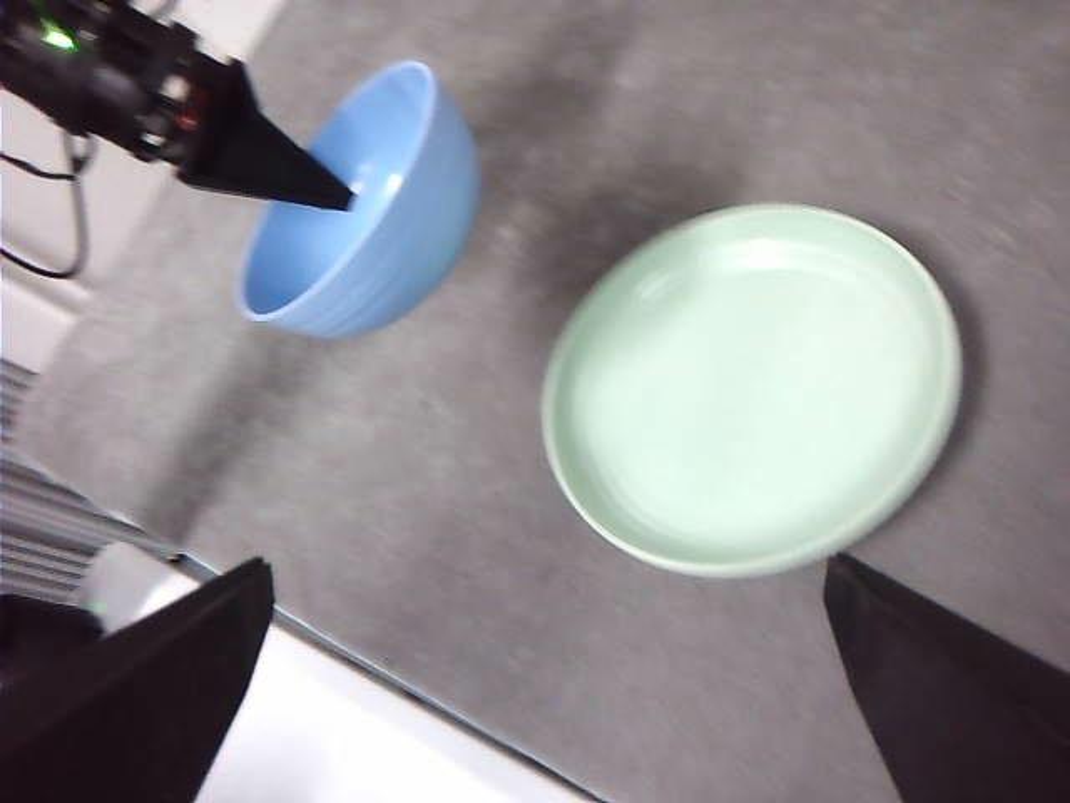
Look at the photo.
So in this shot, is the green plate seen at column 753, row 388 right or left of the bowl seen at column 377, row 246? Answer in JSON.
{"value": "right"}
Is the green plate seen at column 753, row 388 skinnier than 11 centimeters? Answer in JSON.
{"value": false}
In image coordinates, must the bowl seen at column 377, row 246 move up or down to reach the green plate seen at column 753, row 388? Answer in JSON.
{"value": "down"}
